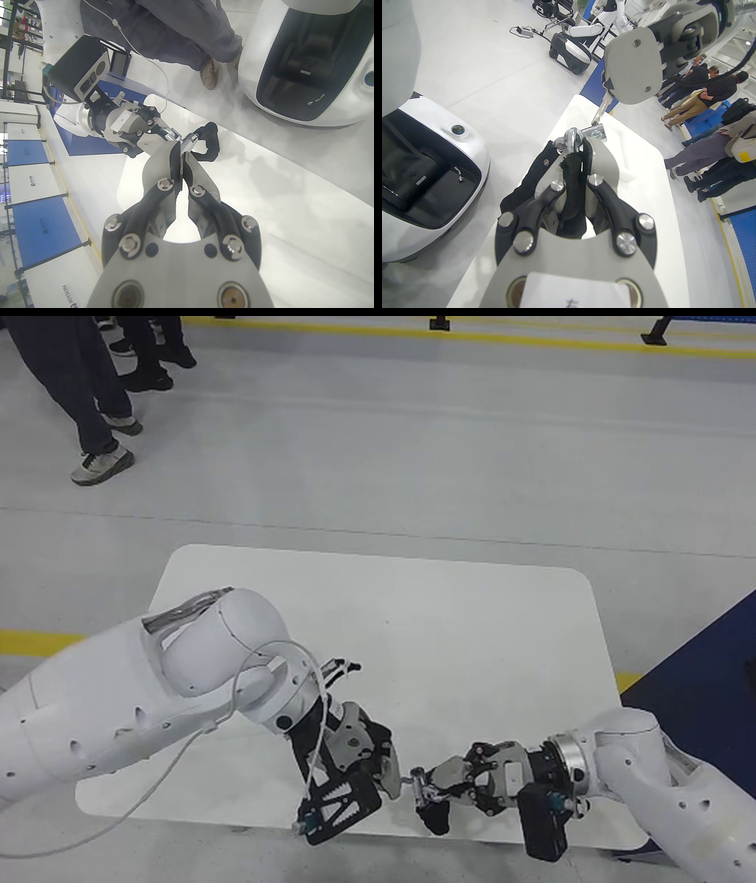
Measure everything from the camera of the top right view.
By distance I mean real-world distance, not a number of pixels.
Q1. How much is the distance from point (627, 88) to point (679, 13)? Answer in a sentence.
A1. The real-world distance between point (627, 88) and point (679, 13) is approximately 7.5 cm.

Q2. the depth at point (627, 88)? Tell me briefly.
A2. The camera depth at point (627, 88) is 12.8 cm.

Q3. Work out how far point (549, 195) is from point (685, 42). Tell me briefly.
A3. The 3D distance between point (549, 195) and point (685, 42) comes to 15.8 cm.

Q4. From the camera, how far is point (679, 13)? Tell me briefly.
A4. Point (679, 13) is at a depth of 11.0 cm.

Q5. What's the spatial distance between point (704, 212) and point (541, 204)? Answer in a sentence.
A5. The vector from point (704, 212) to point (541, 204) has a length of 289.3 cm.

